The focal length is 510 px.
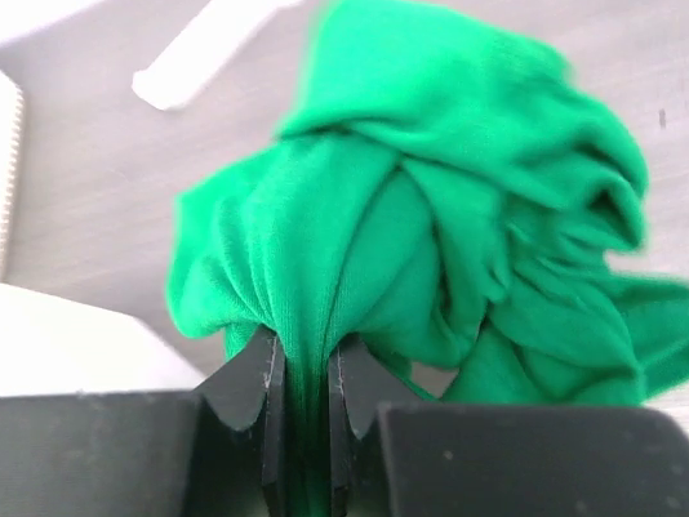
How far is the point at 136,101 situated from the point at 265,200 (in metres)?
0.52

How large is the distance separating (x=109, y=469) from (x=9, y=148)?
25.96 inches

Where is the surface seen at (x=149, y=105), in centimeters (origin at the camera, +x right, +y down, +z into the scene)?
(-22.2, -17.4, 56.2)

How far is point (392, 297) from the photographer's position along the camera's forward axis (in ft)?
0.42

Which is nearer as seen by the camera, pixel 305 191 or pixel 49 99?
pixel 305 191

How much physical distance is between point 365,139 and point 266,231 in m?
0.04

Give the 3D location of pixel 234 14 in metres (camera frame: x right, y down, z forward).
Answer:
(-0.122, -0.269, 0.552)

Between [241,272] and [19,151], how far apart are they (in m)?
0.59

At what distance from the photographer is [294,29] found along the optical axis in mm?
520

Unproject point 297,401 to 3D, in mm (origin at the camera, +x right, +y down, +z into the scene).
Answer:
(-10, 30, 105)

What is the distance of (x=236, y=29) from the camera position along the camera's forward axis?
0.53 metres

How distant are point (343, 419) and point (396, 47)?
132 mm

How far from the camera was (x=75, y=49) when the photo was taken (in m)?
0.64

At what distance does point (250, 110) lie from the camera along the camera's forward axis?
0.51m

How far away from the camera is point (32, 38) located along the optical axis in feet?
2.21

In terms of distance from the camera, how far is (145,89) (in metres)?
0.57

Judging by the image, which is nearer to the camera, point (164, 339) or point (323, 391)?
point (323, 391)

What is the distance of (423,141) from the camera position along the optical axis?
141 millimetres

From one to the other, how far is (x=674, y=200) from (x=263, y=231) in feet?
1.11

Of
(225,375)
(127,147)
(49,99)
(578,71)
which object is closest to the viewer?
(225,375)

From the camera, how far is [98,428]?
0.03 m

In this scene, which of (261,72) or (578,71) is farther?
(261,72)

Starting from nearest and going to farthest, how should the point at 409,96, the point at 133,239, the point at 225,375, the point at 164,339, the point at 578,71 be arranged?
the point at 225,375 → the point at 409,96 → the point at 578,71 → the point at 164,339 → the point at 133,239
